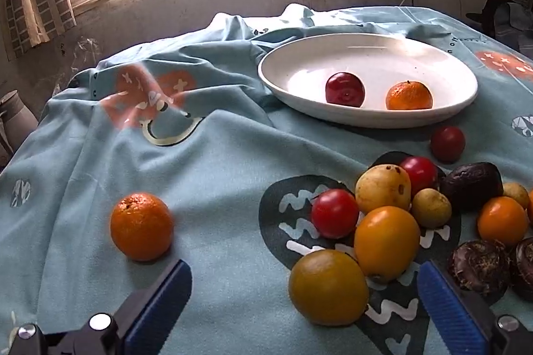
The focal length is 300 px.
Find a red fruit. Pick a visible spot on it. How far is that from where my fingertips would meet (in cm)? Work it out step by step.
Where the fingertips would meet: at (303, 255), depth ~ 13.1 cm
Red fruit: at (334, 210), depth ~ 17.6 cm
Ahead = object depth - fingertip depth = 17.6 - 13.1 = 4.5 cm
Right of the fingertips ~ 1.8 cm
Down from the fingertips ~ -1.5 cm
Straight-line distance = sqrt(ahead**2 + right**2 + down**2) = sqrt(4.5**2 + 1.8**2 + (-1.5)**2) = 5.1 cm
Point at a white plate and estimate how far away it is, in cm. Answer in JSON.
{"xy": [296, 71], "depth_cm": 36.4}
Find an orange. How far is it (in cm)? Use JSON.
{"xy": [141, 219], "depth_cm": 16.4}
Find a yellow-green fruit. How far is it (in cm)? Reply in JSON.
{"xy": [430, 208], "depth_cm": 17.7}
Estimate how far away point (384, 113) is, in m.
0.228
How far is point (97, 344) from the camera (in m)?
0.054
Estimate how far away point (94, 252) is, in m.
0.173
